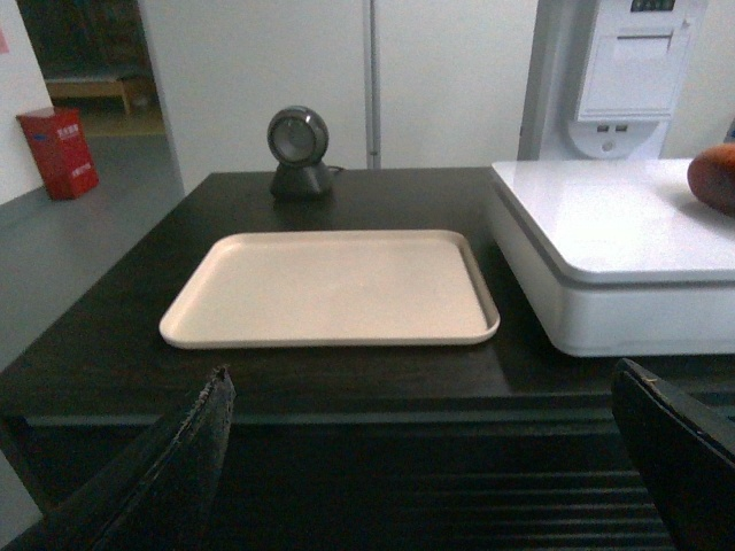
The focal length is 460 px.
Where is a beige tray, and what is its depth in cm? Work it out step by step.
Position in the image: (304, 287)
Edge pixels: (182, 291), (486, 286)
Size in pixels = √((486 - 182)² + (291 - 286)²) = 304 px
Physical size ≈ 30.4 cm
Distance from the camera = focal length × physical size / size in pixels = 460 × 30.4 / 304 = 46.0 cm
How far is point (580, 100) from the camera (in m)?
0.56
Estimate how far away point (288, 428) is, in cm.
34.8
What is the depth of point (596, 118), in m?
0.57
